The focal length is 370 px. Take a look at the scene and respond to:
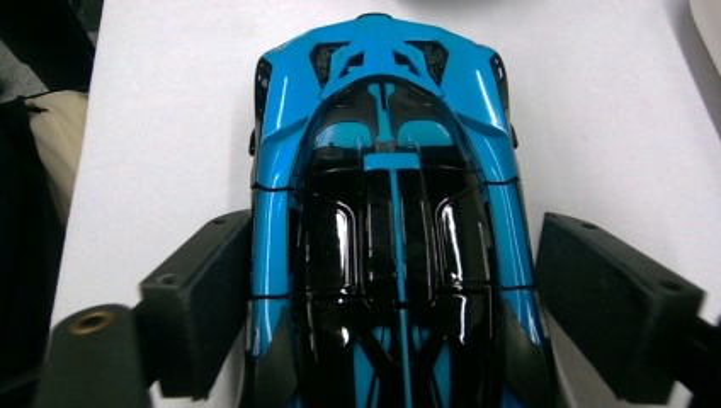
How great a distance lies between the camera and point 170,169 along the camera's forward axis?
114mm

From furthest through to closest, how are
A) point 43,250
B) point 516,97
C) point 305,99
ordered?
point 43,250
point 516,97
point 305,99

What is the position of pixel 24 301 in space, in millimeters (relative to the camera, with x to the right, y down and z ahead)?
(-150, 44, 164)

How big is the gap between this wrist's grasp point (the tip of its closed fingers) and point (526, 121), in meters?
0.057

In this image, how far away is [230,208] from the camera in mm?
110

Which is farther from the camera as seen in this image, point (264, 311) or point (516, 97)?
point (516, 97)

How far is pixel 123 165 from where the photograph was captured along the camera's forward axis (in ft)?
0.376

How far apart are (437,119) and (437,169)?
0.027 m

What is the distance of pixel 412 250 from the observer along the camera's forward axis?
0.208 ft

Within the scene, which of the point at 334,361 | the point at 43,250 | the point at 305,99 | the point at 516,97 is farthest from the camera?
the point at 43,250

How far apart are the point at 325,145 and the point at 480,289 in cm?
4.8

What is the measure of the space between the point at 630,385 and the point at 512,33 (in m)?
0.117

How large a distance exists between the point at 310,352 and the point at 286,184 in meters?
0.033

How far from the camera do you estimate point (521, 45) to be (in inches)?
5.17

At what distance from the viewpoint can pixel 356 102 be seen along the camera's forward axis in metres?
0.095

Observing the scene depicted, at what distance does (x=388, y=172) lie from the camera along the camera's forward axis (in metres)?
0.068

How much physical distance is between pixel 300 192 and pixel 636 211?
101 mm

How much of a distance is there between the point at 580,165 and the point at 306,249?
9.4 centimetres

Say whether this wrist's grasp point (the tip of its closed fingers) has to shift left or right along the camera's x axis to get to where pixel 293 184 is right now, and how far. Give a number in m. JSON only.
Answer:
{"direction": "left", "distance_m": 0.022}

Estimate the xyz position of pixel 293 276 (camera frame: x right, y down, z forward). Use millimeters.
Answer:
(-12, 13, 67)

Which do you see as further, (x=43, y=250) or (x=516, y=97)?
(x=43, y=250)

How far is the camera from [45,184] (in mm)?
204

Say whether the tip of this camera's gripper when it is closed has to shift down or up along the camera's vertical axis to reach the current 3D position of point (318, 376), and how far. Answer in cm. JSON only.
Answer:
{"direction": "down", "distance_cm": 2.2}

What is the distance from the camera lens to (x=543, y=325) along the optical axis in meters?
0.067

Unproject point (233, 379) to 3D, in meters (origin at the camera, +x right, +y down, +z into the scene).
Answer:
(-0.028, 0.039, 0.081)

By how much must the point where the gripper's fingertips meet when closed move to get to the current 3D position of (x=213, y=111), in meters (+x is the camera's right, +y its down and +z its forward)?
(-0.057, -0.037, 0.009)

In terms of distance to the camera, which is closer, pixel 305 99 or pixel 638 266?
pixel 638 266
